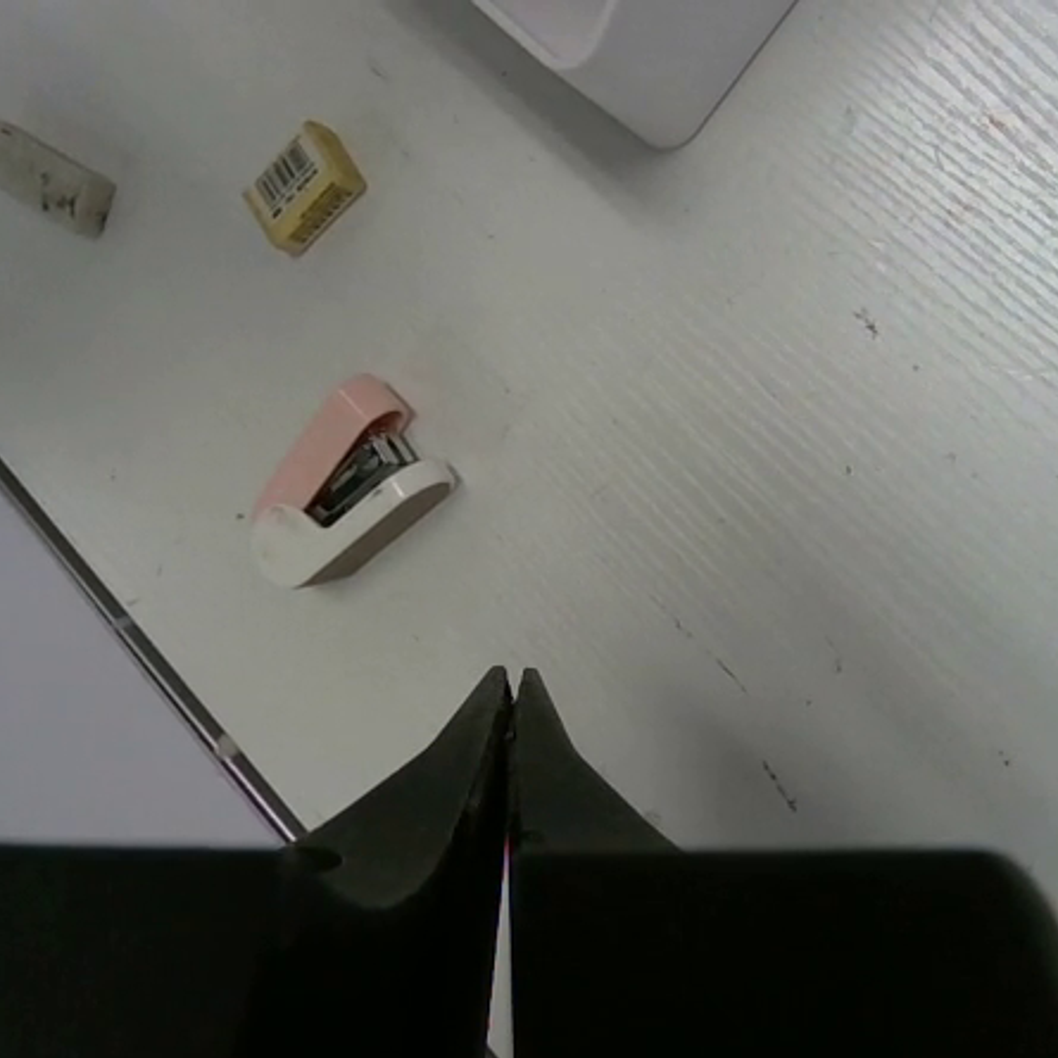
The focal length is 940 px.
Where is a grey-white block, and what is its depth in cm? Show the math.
Location: (46, 179)
Opposite edges: (27, 204), (58, 151)
Size in pixels = √((58 − 27)² + (204 − 151)²) = 61 px
Physical size ≈ 2.2 cm
Distance from the camera = focal length × physical size ÷ size in pixels = 940 × 2.2 ÷ 61 = 33.9 cm
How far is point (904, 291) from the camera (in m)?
0.227
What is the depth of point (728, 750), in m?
0.264
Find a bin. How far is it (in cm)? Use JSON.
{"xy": [647, 60], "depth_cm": 19.3}
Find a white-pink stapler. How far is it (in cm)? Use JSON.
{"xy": [350, 483], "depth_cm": 27.7}
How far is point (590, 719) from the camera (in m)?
0.280
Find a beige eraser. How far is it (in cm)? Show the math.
Location: (305, 189)
Opposite edges: (262, 227), (345, 148)
Size in pixels = √((345 − 262)² + (227 − 148)²) = 115 px
Physical size ≈ 3.5 cm
Distance from the camera = focal length × physical size ÷ size in pixels = 940 × 3.5 ÷ 115 = 28.6 cm
